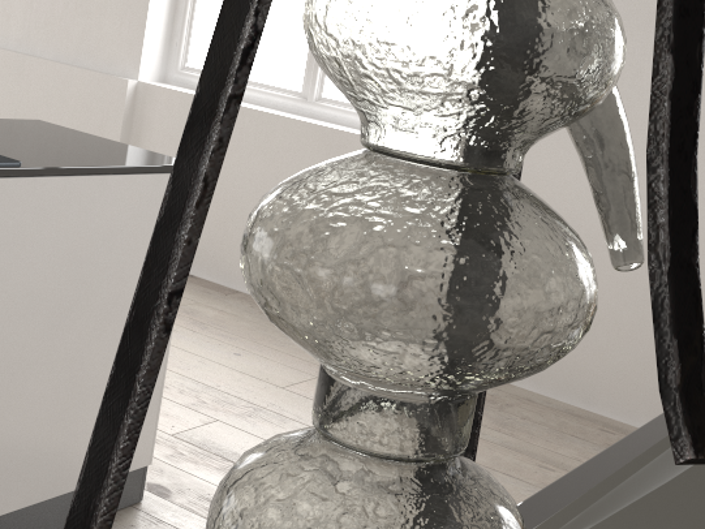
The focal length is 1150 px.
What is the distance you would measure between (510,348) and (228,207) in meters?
5.07

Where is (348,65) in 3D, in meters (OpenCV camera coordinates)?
(0.00, -0.05, 0.30)

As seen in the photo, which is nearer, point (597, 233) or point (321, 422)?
point (321, 422)

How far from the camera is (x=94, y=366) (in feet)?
8.99

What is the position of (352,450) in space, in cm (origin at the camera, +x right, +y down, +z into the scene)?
(0, 5, 34)

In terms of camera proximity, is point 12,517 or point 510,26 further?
point 12,517

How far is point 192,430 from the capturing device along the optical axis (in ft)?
11.7

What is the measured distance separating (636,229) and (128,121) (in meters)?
5.36

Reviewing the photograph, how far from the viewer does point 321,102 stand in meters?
5.20

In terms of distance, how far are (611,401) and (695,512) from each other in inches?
129

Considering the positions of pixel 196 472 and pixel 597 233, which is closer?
pixel 196 472

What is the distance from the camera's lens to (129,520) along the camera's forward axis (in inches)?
115

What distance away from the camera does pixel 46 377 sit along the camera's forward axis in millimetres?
2619

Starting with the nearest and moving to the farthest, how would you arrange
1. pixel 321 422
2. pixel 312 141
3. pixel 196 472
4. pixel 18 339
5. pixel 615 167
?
1. pixel 321 422
2. pixel 615 167
3. pixel 18 339
4. pixel 196 472
5. pixel 312 141

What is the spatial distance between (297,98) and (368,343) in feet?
16.5

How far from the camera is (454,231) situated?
30cm

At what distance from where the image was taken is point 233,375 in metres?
4.12

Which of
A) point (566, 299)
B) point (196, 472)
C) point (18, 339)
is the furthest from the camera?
point (196, 472)

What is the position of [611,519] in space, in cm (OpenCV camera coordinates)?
(25, 24, 111)

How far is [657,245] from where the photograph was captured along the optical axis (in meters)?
0.28

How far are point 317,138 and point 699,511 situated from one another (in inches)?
156

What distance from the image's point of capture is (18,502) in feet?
8.71
